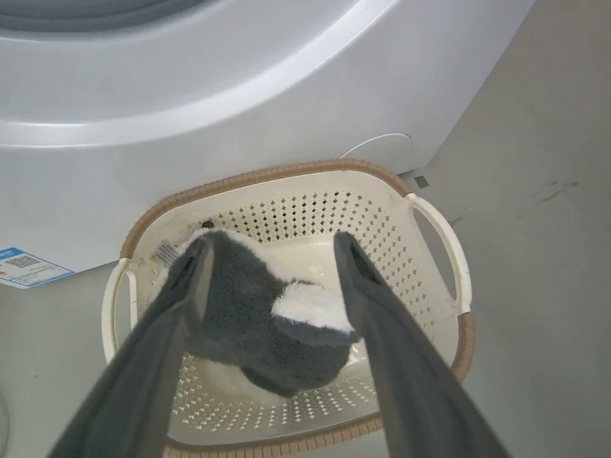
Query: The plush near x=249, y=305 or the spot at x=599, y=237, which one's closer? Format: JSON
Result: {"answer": "plush near x=249, y=305"}
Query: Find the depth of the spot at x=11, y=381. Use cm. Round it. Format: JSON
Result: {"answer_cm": 37}
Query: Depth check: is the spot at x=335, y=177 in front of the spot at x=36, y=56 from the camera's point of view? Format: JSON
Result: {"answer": false}
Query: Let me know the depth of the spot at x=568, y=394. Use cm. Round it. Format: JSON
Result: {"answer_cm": 39}
